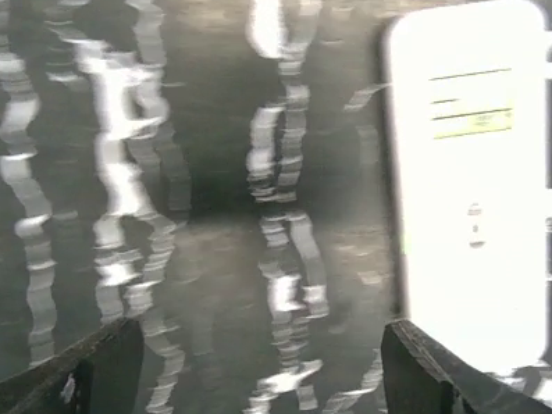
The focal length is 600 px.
distance from camera to the surface at (530, 170)?
A. 99 mm B. 142 mm C. 204 mm D. 69 mm
C
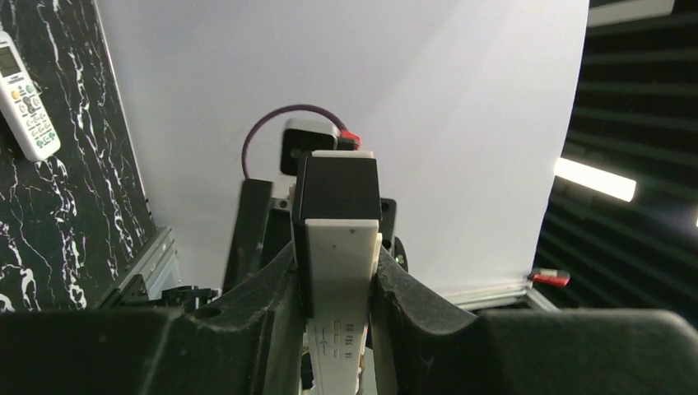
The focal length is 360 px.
distance from camera to the surface at (676, 59)?
A. 662 mm B. 1764 mm C. 406 mm D. 1081 mm
B
